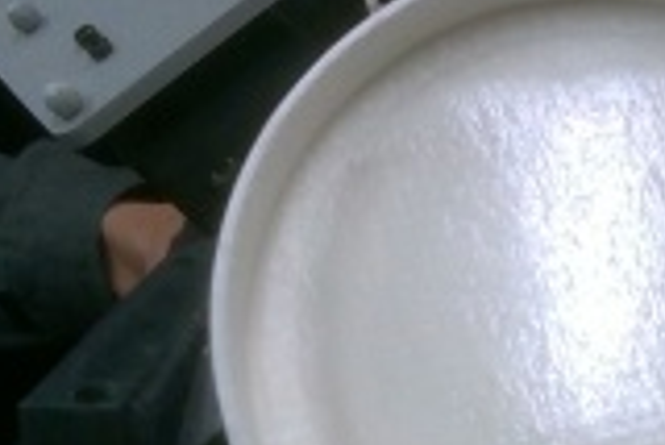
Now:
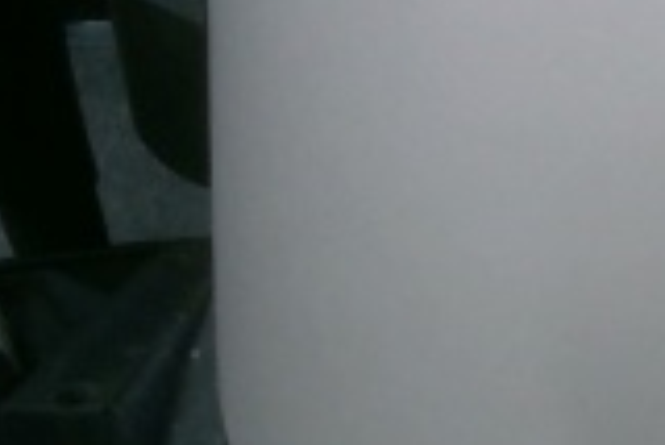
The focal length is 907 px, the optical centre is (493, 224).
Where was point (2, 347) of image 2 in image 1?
out of view
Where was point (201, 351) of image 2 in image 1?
on the gripper
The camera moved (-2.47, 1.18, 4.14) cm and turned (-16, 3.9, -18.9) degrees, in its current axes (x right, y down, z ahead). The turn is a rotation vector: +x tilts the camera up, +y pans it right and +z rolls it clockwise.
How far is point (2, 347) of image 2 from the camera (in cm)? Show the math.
Match in image 1: out of view, so can't triangulate
Estimated depth ≈ 32.6 cm
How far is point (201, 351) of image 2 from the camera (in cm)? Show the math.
Match in image 1: it moves with the camera, so can't triangulate
Estimated depth ≈ 7.5 cm
